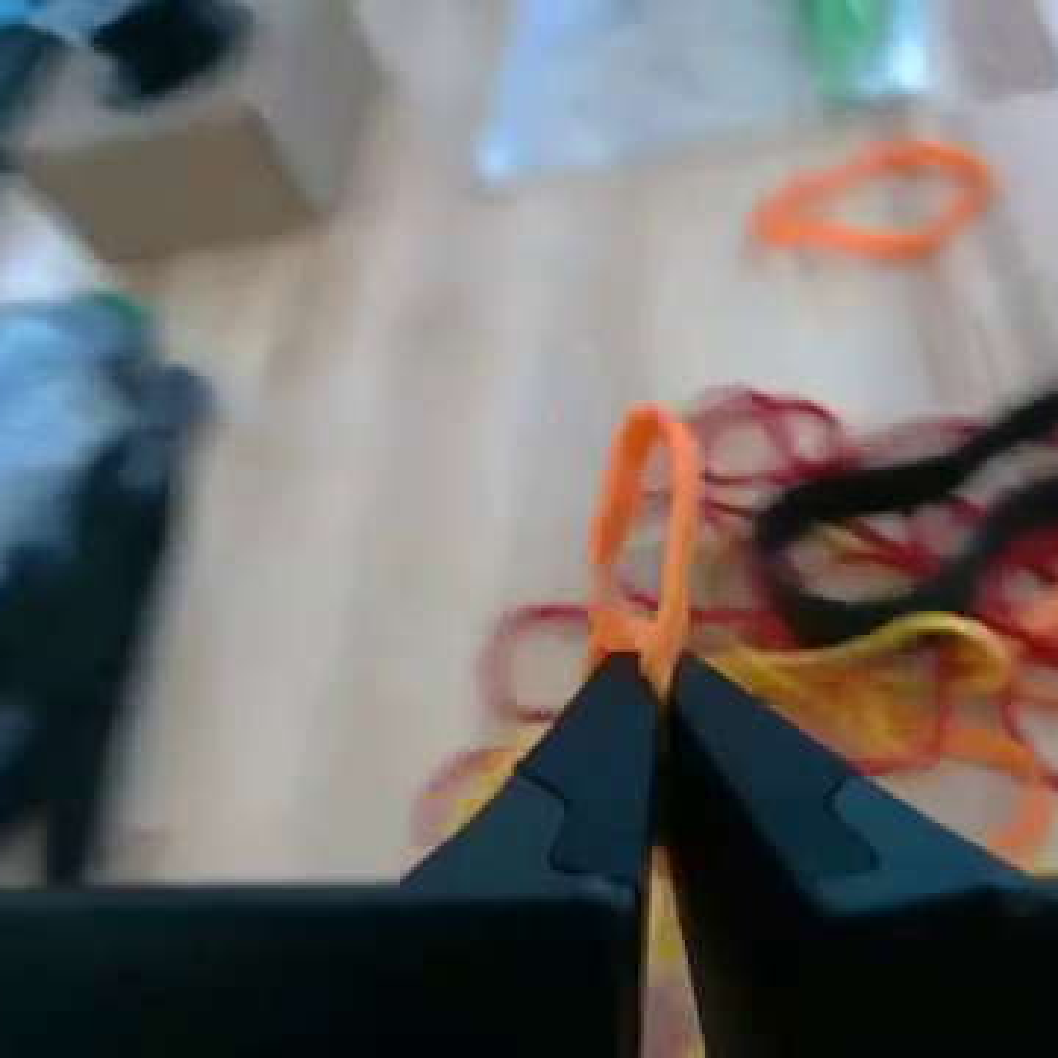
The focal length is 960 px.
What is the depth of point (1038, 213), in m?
0.27
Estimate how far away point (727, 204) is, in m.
0.30
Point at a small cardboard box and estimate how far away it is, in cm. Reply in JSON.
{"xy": [216, 166], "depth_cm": 33.7}
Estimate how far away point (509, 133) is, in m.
0.36
